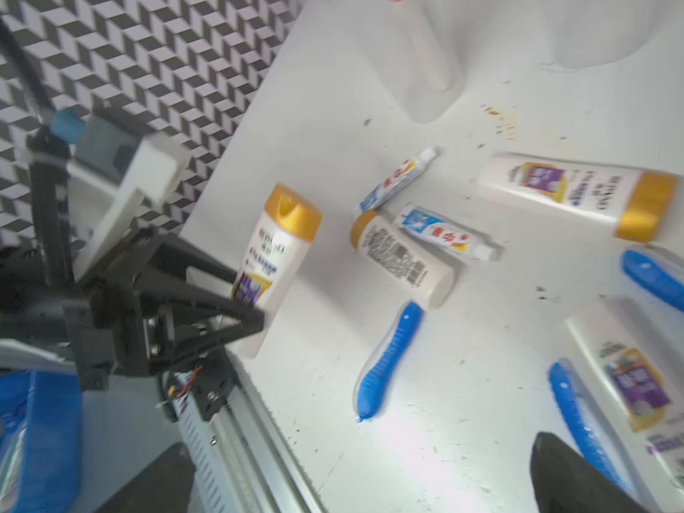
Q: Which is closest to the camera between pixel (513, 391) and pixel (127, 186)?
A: pixel (127, 186)
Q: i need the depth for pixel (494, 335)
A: 245 mm
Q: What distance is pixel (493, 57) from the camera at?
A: 333 mm
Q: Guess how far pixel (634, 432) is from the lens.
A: 175 mm
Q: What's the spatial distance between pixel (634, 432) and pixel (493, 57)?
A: 313 mm
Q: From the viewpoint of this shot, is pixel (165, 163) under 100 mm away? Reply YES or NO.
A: NO
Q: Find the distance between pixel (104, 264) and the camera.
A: 201 mm
